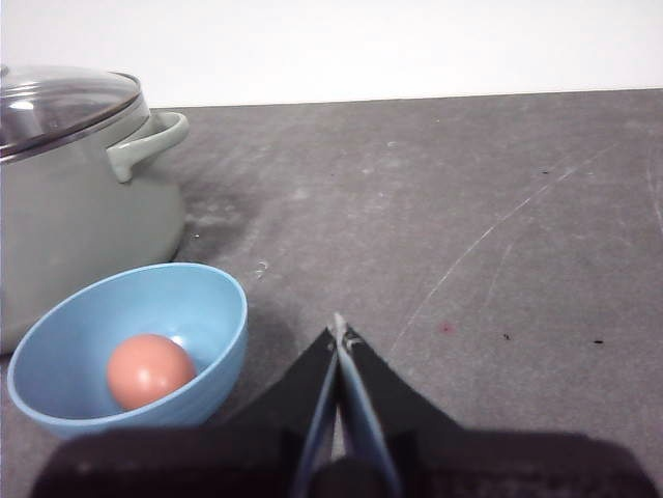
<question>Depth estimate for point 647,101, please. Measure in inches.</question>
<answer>24.8 in.</answer>
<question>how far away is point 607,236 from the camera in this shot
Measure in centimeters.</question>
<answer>37.6 cm.</answer>
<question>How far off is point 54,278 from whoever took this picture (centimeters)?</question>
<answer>29.1 cm.</answer>
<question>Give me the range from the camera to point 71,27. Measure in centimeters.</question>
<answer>77.6 cm.</answer>
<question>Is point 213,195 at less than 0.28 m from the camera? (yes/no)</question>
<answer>No.</answer>
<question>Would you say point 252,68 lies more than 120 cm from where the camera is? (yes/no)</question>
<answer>No.</answer>
